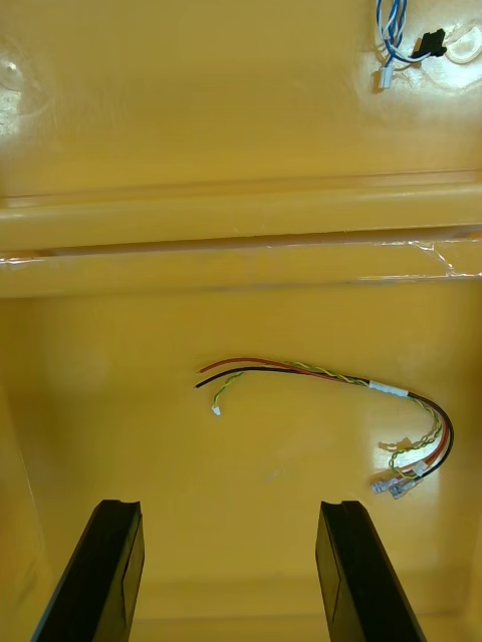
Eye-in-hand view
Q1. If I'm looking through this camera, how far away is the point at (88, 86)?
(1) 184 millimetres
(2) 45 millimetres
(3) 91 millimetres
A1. 1

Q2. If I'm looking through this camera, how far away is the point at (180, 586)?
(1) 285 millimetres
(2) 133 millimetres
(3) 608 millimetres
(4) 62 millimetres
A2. 1

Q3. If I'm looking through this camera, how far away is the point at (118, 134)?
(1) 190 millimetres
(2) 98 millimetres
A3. 1

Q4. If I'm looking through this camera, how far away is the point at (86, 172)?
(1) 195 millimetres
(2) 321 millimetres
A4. 1

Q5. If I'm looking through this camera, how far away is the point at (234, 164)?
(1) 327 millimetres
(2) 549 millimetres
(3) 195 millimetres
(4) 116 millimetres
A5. 3

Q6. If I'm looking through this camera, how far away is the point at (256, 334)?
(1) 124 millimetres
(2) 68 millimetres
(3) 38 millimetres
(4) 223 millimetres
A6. 4

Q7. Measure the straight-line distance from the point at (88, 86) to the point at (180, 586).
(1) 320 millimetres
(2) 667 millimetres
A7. 1

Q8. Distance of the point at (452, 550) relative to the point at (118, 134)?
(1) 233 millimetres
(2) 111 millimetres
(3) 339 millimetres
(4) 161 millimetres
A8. 3

